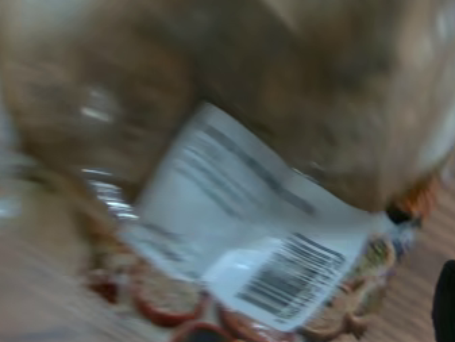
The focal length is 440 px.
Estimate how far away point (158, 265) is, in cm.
10.6
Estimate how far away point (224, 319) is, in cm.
11.4
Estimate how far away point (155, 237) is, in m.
0.103
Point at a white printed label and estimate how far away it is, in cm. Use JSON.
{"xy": [243, 230], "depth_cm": 9.8}
